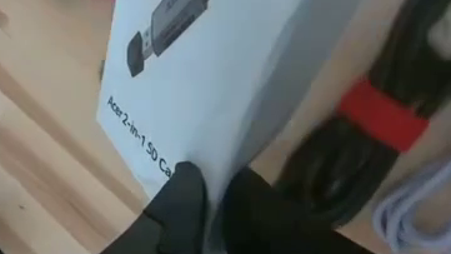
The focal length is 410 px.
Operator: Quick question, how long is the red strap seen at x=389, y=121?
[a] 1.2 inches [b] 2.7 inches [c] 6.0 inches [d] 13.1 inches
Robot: a
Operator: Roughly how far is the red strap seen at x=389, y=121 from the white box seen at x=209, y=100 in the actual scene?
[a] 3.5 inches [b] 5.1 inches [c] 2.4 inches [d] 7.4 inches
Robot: a
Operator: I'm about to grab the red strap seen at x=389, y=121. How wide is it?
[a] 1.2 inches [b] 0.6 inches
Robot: b
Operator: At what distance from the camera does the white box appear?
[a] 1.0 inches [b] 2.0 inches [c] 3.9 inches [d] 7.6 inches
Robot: c
